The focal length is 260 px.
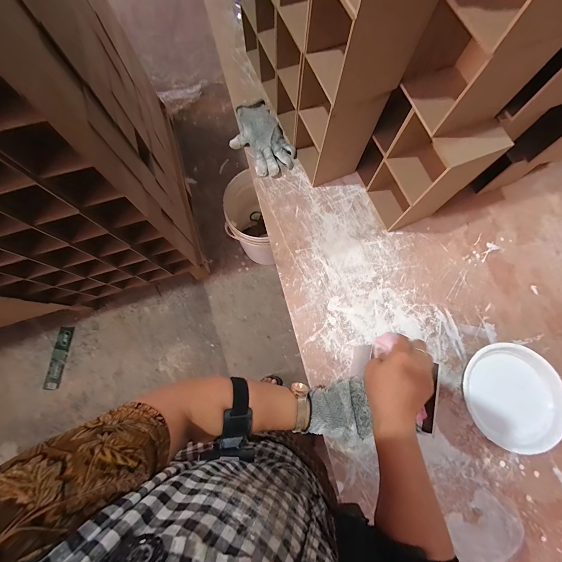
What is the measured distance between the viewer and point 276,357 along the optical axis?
1.201 meters

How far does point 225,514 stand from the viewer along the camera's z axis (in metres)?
0.193

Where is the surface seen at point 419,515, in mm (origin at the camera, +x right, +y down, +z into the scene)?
(135, 228, 256)

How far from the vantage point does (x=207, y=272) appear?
1.273 metres

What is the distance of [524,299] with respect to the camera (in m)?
0.551

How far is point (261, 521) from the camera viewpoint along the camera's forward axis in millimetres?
201

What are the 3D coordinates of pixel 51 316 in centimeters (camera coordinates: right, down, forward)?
(-108.1, 16.7, 124.4)

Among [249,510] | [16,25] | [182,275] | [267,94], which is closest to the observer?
[249,510]

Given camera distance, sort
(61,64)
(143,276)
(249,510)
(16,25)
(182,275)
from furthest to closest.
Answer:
(182,275), (143,276), (61,64), (16,25), (249,510)

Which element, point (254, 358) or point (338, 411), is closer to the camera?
point (338, 411)

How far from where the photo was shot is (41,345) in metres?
1.281

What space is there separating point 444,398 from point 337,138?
52.9cm

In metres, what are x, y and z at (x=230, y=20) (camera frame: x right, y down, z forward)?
(-0.137, -0.711, 0.719)

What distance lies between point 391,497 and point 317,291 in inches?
13.68

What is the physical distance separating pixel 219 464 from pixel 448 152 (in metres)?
0.502

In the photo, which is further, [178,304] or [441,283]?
[178,304]

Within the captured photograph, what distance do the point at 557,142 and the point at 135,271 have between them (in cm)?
121.7

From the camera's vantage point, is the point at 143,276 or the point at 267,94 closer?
the point at 267,94

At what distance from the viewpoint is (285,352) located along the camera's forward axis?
119.7 cm

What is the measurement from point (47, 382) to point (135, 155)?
1.203 metres

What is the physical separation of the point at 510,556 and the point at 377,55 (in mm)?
799

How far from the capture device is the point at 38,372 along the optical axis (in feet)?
4.200

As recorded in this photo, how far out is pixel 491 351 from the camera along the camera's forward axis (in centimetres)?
48.2
